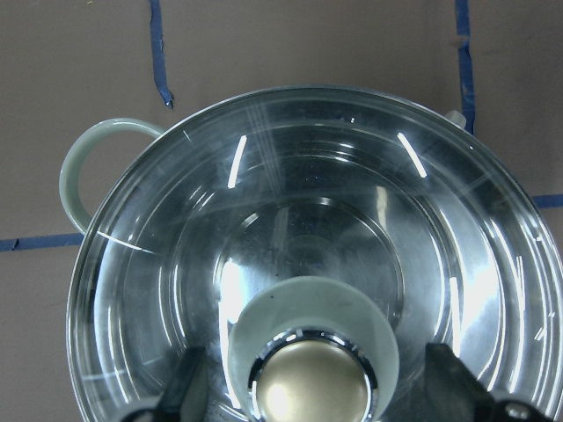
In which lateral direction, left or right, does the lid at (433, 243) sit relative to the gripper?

right

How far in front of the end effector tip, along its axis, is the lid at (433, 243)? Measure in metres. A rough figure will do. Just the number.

0.10

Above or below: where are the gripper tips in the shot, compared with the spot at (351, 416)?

above

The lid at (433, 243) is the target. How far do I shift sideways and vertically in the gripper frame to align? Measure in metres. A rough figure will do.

0.08 to the right, then 0.03 up

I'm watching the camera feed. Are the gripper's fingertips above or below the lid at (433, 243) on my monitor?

below

